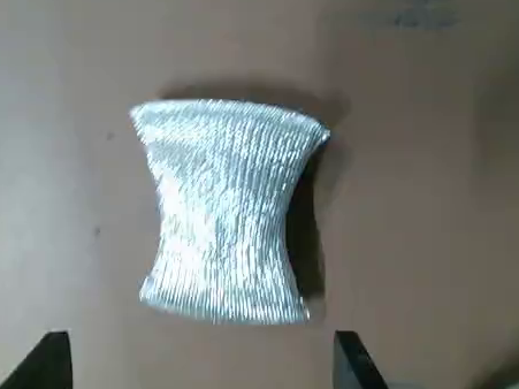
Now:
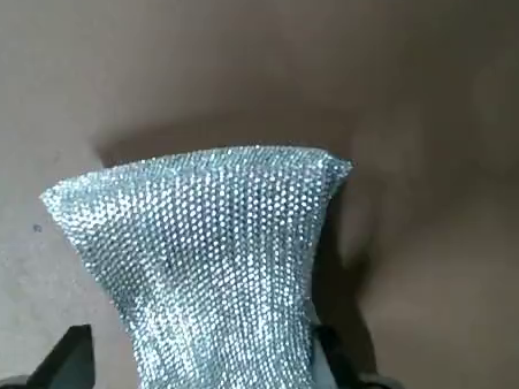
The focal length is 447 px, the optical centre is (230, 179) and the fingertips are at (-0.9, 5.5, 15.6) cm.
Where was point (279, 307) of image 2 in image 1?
[265, 214]
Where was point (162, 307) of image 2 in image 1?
[189, 198]
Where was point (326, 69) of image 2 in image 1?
[325, 72]
